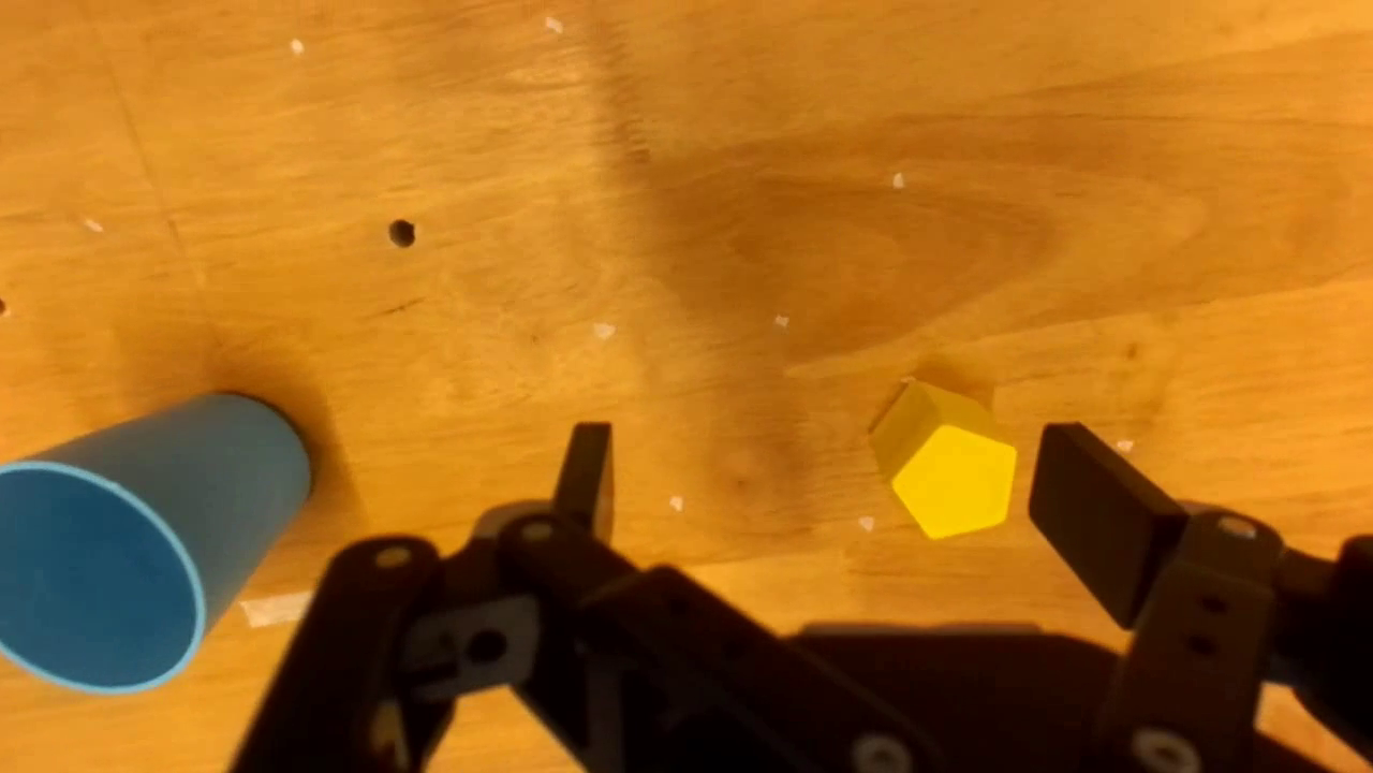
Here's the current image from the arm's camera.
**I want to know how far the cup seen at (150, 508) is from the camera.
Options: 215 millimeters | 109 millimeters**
215 millimeters

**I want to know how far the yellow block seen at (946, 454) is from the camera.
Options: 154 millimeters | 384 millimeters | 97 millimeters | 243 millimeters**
243 millimeters

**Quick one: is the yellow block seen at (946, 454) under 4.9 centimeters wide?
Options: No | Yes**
Yes

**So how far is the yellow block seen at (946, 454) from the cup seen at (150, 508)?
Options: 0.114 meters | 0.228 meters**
0.228 meters

